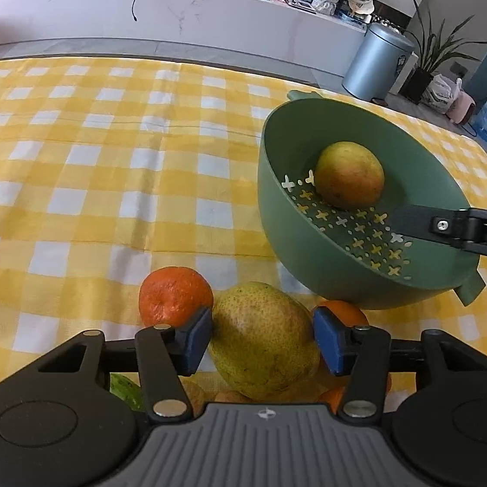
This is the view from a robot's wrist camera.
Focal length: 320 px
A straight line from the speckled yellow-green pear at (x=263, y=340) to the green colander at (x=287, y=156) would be 183 millimetres long.
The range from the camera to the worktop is 234 millimetres.
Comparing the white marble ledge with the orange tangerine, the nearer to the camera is the orange tangerine.
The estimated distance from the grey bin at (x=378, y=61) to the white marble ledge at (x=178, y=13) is 987 millimetres.
